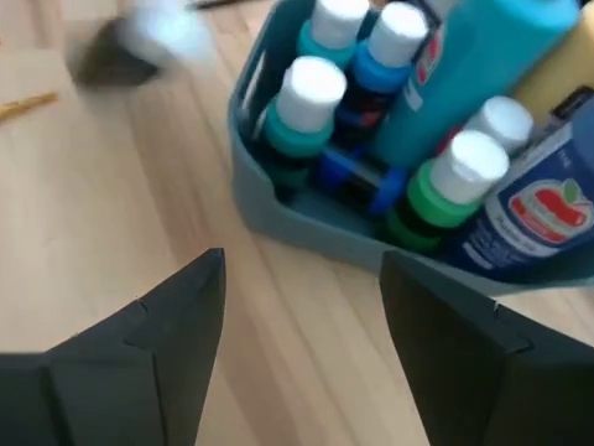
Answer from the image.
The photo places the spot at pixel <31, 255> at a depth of 20.4 centimetres.
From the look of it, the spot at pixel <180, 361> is 6.8 centimetres from the camera.
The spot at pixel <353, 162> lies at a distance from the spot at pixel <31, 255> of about 19.1 centimetres.
